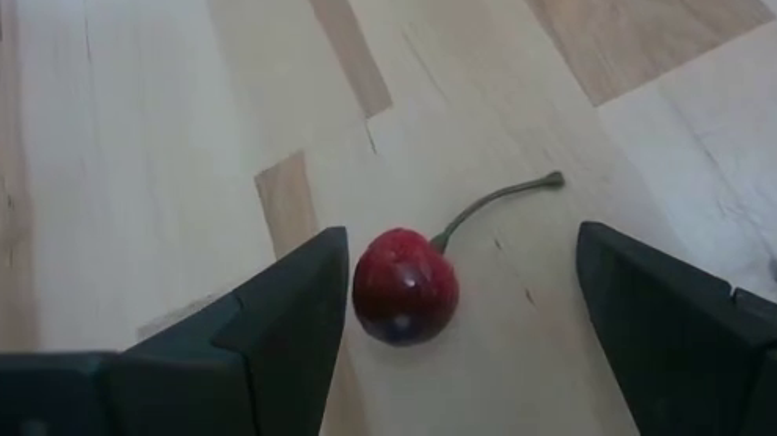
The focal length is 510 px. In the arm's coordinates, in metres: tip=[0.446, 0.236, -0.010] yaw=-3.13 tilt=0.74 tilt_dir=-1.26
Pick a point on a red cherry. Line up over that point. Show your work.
Red cherry: pixel (404, 286)
Spot straight below the gripper: (469, 246)
Error right in the image ≈ -0.010 m
Error up in the image ≈ -0.010 m
Image right, in the arm's axes = (cos(yaw), sin(yaw)) = (cos(-3.13), sin(-3.13)) = (-1.000, -0.012)
Image up, in the arm's axes = (-sin(yaw), cos(yaw)) = (0.012, -1.000)
Move = error right · image right + error up · image up = -0.010 · (-1.000, -0.012) + (-0.010) · (0.012, -1.000) = (0.010, 0.010) m
Goal = tip + move = (0.446, 0.236) + (0.010, 0.010) = (0.456, 0.246) m
Length of the move = √(0.010² + 0.010²) = 0.014 m
Lined up already (within 0.02 m)? 0.014 < 0.02, so yes
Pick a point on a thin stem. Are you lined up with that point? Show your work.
Thin stem: pixel (499, 193)
Spot straight below the gripper: (469, 246)
Error right in the image ≈ 0.007 m
Error up in the image ≈ 0.012 m
Image right, in the arm's axes = (cos(yaw), sin(yaw)) = (cos(-3.13), sin(-3.13)) = (-1.000, -0.012)
Image up, in the arm's axes = (-sin(yaw), cos(yaw)) = (0.012, -1.000)
Move = error right · image right + error up · image up = 0.007 · (-1.000, -0.012) + 0.012 · (0.012, -1.000) = (-0.007, -0.012) m
Goal = tip + move = (0.446, 0.236) + (-0.007, -0.012) = (0.439, 0.224) m
Length of the move = √((-0.007)² + (-0.012)²) = 0.014 m
Lined up (within 0.02 m)? 0.014 < 0.02, so yes
